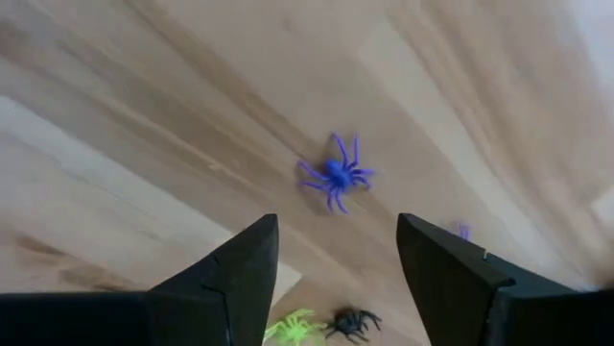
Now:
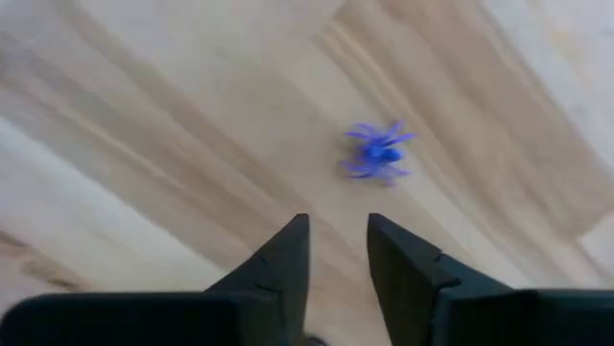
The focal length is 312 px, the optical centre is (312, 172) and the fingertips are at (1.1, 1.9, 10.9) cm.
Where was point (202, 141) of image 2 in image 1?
[265, 128]
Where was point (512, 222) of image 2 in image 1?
[541, 193]
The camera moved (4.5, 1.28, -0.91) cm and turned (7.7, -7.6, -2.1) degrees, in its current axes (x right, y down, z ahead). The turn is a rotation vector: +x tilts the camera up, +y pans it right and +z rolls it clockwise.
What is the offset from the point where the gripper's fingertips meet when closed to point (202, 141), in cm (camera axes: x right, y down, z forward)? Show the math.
Match in image 1: (265, 128)
Lens distortion: small
With the camera's turn undone = (265, 128) rotated by (-7.7, 7.6, 2.1) degrees = (308, 170)
Parallax in x = 308 - 202 = 106 px
Pixels from centre = 308 - 312 = -4 px
Depth = (focal length * move right - pixels from centre * move ahead) / parallax = (312 * 4.5 - (-4) * (-0.91)) / 106 = (1404 - 3.64) / 106 = 1400.36 / 106 = 13.2 cm
Right of the camera = (x - centre x) * depth / focal length = (202 - 312) * 13.2 / 312 = -4.7 cm
Down from the camera = (y - centre y) * depth / focal length = (141 - 172) * 13.2 / 312 = -1.3 cm
Offset = (right, down, depth) - fingertips = (-4.7, -1.3, 13.2) - (1.1, 1.9, 10.9) = (-5.8, -3.2, 2.3) cm
Is that point where the fingertips would close? no
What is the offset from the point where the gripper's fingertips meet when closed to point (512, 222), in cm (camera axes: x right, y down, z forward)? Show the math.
Match in image 1: (541, 193)
Lens distortion: small
With the camera's turn undone = (541, 193) rotated by (-7.7, 7.6, 2.1) degrees = (616, 251)
Parallax in x = 616 - 512 = 104 px
Pixels from centre = 616 - 312 = 304 px
Depth = (focal length * move right - pixels from centre * move ahead) / parallax = (312 * 4.5 - 304 * (-0.91)) / 104 = (1404 - (-276.64)) / 104 = 1680.64 / 104 = 16.2 cm
Right of the camera = (x - centre x) * depth / focal length = (512 - 312) * 16.2 / 312 = 10.4 cm
Down from the camera = (y - centre y) * depth / focal length = (222 - 172) * 16.2 / 312 = 2.6 cm
Offset = (right, down, depth) - fingertips = (10.4, 2.6, 16.2) - (1.1, 1.9, 10.9) = (9.3, 0.7, 5.3) cm
Is that point where the fingertips would close? no
